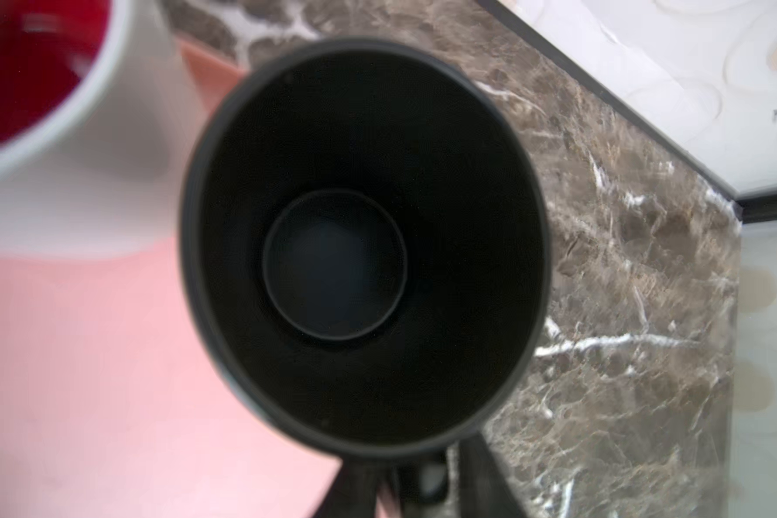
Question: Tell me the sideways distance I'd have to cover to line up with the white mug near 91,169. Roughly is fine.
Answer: Left: 7 centimeters

